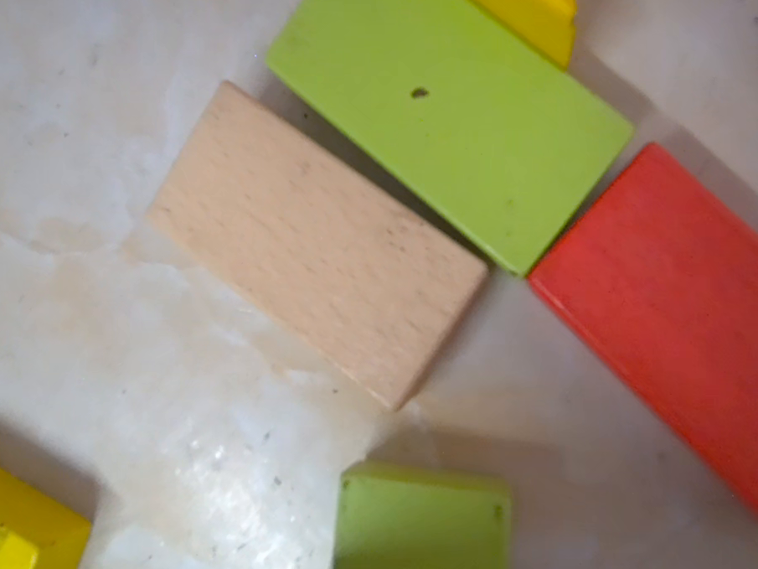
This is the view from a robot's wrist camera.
Query: A hand sweeping in sideways from the left side of the frame would come level with which one first, the tan block at (317, 245) or the red block at (734, 340)?
Result: the tan block
Query: Sweeping a vertical line from the image's left edge toward its right, would it reach the red block at (734, 340) before the tan block at (317, 245)?
Result: no
Query: Counting pixel rows from the top of the image, which of the lime green block at (446, 96) or the tan block at (317, 245) has the higher row index?
Result: the tan block
Query: If the items were listed from top to bottom as they appear in the image, would the tan block at (317, 245) come after the red block at (734, 340)?
Result: no
